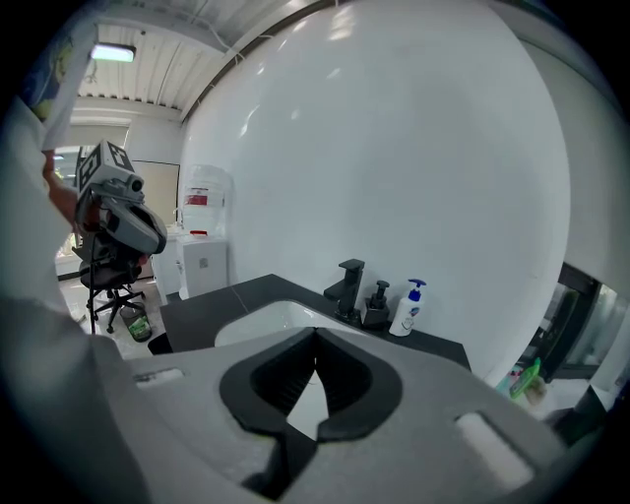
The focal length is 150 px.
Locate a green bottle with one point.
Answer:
(522, 379)

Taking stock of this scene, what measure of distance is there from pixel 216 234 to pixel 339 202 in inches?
32.43

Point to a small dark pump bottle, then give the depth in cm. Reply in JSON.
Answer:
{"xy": [376, 306], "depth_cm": 39.5}

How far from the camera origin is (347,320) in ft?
1.413

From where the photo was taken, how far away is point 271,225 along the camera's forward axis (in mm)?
680

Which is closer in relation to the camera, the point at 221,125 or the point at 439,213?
the point at 439,213

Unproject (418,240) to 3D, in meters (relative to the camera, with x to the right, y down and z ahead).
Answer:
(0.300, -0.032, 0.383)

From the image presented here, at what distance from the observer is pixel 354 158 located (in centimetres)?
44.7

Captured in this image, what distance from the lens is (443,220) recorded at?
13.38 inches

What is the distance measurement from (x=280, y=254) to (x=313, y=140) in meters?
0.509

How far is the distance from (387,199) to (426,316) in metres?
0.388

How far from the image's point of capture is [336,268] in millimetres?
531

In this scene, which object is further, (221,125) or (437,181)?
(221,125)

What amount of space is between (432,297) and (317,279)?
0.405m

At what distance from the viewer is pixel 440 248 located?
0.352 m

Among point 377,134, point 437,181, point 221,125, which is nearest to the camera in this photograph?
point 437,181

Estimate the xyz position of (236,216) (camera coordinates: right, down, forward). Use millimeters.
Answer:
(-481, -215, 828)

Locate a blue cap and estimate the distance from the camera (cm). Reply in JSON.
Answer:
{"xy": [415, 293], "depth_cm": 35.1}

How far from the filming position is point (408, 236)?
39.9 centimetres

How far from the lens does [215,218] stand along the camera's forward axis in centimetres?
82.5
